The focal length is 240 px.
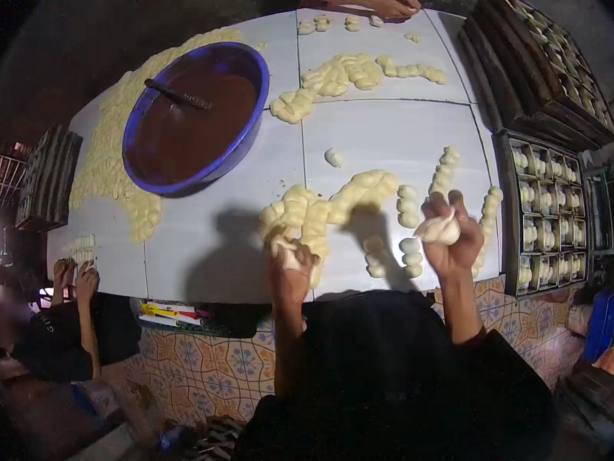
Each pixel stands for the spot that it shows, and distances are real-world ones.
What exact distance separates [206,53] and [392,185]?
2.086 feet

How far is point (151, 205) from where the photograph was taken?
57.2 centimetres

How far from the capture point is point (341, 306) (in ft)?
1.51

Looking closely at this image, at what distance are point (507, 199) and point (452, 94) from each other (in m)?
0.33

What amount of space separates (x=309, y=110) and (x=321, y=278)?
1.351 feet

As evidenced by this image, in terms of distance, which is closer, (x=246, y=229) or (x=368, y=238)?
(x=368, y=238)

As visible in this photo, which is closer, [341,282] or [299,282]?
[299,282]

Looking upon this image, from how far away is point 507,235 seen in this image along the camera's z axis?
0.45 m

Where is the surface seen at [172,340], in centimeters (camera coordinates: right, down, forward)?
(-108.2, 86.4, 150.2)

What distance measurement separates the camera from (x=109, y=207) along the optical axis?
605mm

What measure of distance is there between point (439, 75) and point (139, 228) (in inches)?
39.19

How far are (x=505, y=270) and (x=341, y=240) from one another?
0.47m

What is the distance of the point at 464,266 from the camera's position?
0.26 meters

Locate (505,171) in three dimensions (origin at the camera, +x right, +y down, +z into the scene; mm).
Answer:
(528, -160, 449)

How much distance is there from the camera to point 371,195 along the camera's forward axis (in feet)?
1.66

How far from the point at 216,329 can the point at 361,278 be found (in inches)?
20.61

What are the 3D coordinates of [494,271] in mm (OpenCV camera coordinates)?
(488, 108, 464)

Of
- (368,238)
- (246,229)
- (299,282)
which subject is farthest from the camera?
(246,229)

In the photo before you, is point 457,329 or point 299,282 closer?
point 457,329

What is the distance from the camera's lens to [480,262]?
0.46 m

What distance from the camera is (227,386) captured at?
141.2cm

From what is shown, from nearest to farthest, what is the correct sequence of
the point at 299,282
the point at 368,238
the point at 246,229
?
the point at 299,282 → the point at 368,238 → the point at 246,229

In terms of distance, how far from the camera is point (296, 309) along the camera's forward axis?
1.372 feet
